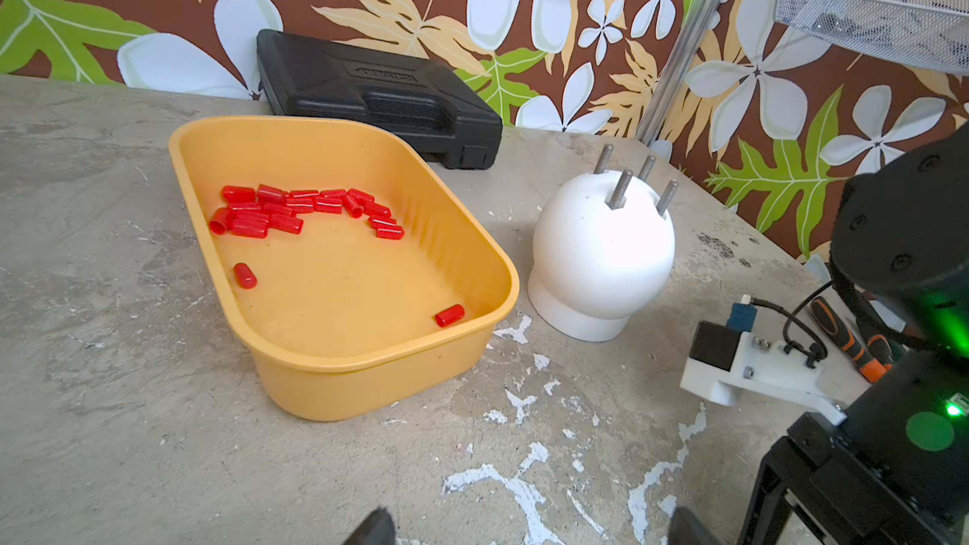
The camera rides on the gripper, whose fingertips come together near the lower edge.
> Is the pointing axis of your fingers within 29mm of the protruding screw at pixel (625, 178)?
No
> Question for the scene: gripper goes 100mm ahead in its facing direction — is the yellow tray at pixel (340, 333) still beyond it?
Yes
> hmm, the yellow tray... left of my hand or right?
Left
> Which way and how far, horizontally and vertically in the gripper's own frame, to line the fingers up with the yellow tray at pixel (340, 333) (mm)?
Left 131mm; down 53mm
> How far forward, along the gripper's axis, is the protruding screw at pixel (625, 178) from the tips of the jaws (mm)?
229mm
